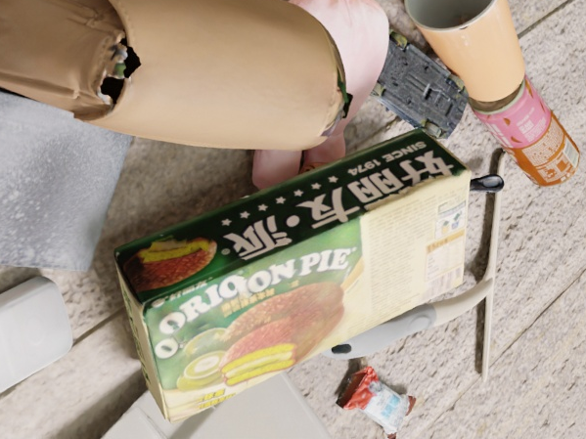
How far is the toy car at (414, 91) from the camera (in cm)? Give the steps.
Edge pixels: (384, 62), (462, 118)
Real size ≈ 7.8 cm
Size in pixels = √((462 - 384)² + (118 - 62)²) = 96 px
Focal length ≈ 900 px
Distance = focal length · real size / size in pixels = 900 · 7.8 / 96 = 73.1 cm
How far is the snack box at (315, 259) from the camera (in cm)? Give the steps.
Edge pixels: (133, 338), (468, 203)
Real size ≈ 24.6 cm
Size in pixels = √((468 - 133)² + (338 - 203)²) = 361 px
Distance = focal length · real size / size in pixels = 900 · 24.6 / 361 = 61.3 cm
